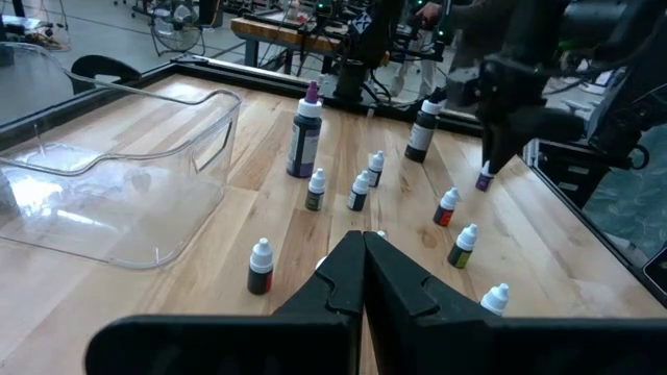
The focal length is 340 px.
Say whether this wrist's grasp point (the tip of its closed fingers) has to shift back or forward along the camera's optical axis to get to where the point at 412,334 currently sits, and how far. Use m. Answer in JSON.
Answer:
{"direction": "back", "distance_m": 0.050}

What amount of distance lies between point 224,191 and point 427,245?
0.230 m

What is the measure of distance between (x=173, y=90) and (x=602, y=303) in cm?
70.2

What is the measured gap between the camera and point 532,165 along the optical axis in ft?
2.066

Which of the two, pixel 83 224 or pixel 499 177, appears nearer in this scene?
pixel 83 224

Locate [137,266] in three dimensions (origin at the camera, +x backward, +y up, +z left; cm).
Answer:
(-26.4, -5.9, 15.7)

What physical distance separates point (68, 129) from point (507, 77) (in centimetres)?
53.3

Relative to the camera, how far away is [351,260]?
0.081 metres

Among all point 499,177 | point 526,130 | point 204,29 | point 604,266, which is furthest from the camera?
point 204,29

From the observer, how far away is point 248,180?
0.404m

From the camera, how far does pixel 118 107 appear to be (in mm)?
509

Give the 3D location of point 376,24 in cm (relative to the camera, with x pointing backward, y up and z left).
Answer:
(-61.2, 30.3, -7.4)

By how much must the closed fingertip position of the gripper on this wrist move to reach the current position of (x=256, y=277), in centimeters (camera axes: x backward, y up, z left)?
(-14.5, -4.7, 7.0)

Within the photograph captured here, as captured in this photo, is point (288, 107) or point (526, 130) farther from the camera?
point (288, 107)

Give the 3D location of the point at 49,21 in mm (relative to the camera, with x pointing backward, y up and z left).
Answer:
(-3395, 1722, 2913)

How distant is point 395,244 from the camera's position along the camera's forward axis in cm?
35.2

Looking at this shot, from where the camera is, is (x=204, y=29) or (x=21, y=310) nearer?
(x=21, y=310)

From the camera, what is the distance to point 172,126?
489mm

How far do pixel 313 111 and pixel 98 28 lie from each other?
4.630 m

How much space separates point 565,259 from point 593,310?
0.078m

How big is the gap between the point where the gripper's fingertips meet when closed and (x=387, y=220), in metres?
0.283

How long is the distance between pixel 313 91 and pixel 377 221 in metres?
0.167

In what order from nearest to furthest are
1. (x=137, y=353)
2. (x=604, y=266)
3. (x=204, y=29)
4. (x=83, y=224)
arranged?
(x=137, y=353) → (x=83, y=224) → (x=604, y=266) → (x=204, y=29)

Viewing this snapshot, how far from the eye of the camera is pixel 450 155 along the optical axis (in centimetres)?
60.3

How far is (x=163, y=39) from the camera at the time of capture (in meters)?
3.664

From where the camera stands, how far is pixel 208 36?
12.554 ft

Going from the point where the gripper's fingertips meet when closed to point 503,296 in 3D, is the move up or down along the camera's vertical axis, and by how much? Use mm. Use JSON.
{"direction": "down", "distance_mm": 62}
